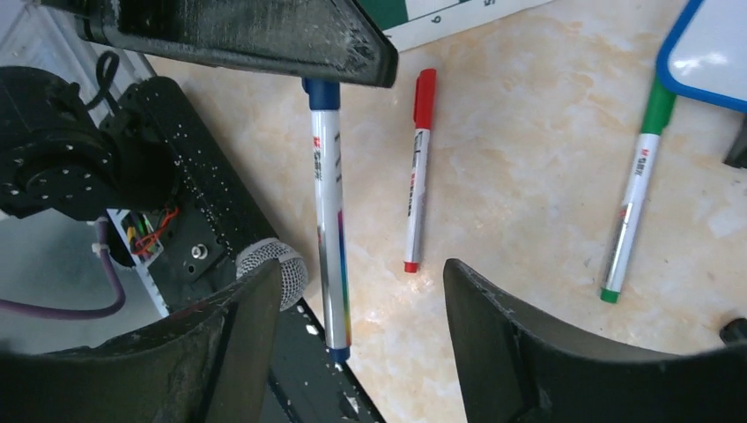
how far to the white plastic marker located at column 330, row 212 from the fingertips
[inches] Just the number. 1.0
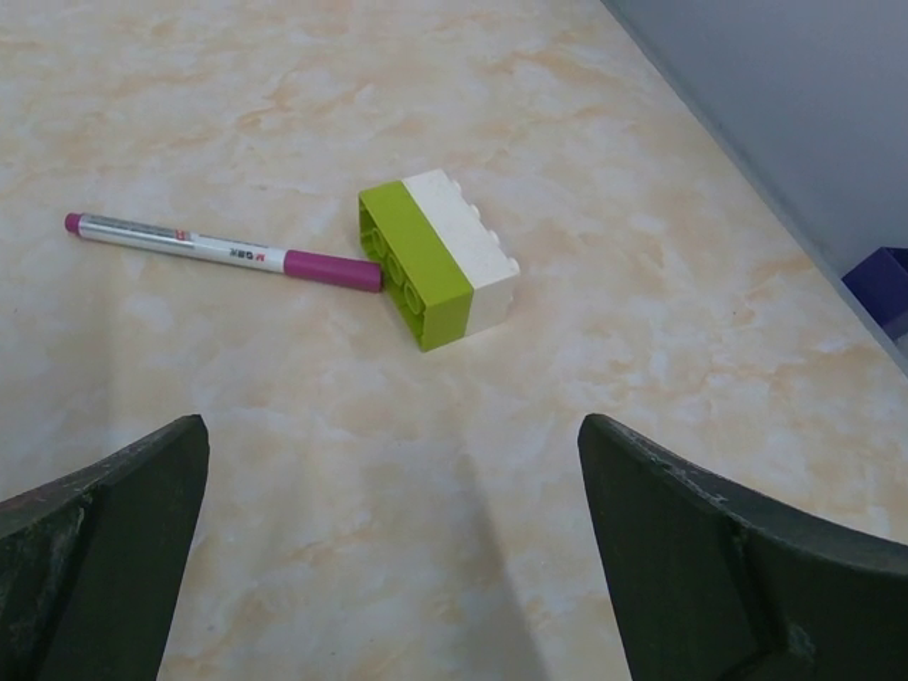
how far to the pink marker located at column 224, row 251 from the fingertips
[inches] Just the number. 5.8
